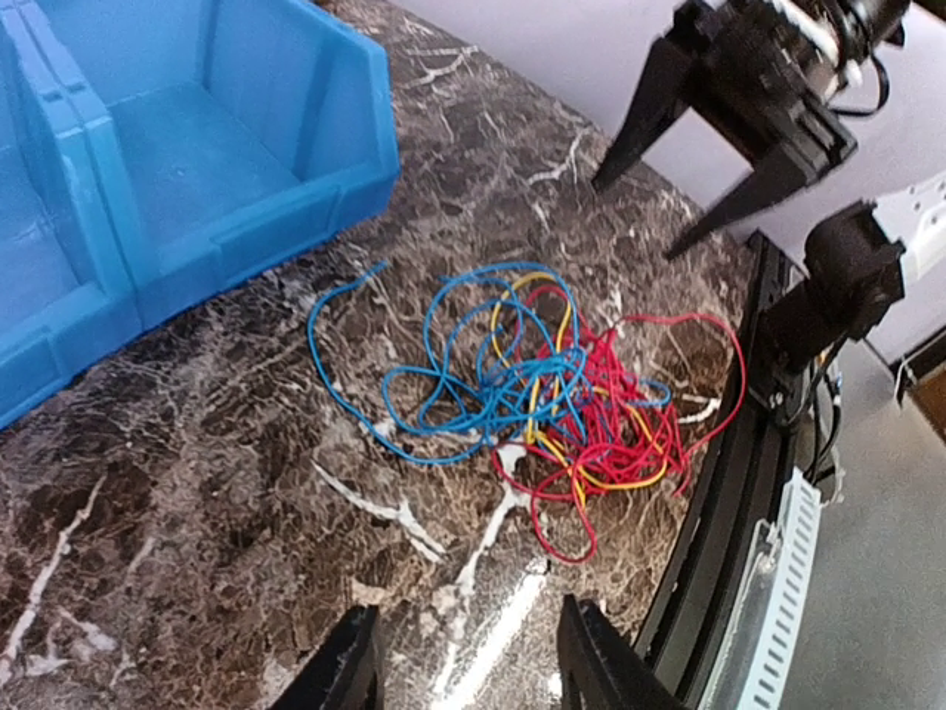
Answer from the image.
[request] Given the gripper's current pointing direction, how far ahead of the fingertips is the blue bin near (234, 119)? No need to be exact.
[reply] 30 cm.
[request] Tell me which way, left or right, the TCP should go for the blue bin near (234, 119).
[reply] Left.
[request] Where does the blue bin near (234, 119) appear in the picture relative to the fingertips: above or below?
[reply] Above.
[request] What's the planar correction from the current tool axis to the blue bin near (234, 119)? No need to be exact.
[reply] Left 17 cm; up 12 cm.
